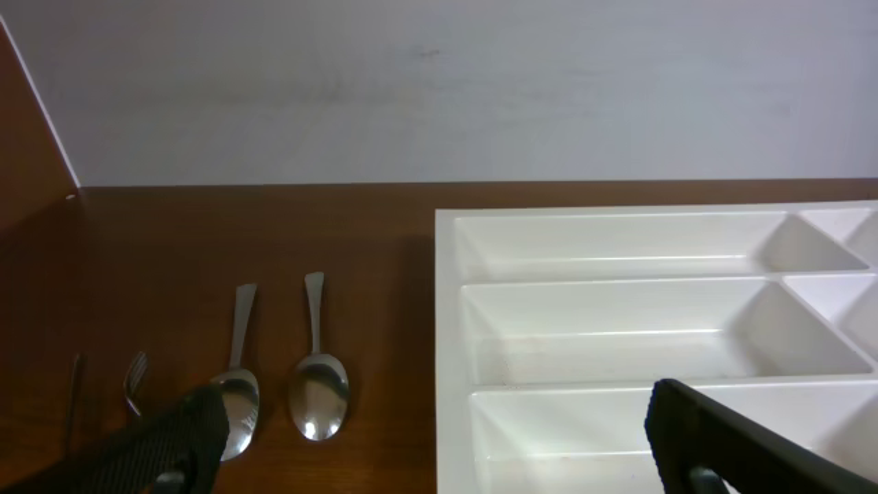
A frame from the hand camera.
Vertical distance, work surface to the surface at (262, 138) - 67 mm
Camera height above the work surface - 251 mm
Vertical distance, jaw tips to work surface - 173 mm
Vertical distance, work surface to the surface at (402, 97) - 117 mm
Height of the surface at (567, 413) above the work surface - 33 mm
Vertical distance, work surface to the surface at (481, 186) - 0 mm
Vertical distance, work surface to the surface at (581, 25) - 196 mm
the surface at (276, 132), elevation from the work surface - 76 mm
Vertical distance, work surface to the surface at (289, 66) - 158 mm
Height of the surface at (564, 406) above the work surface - 38 mm
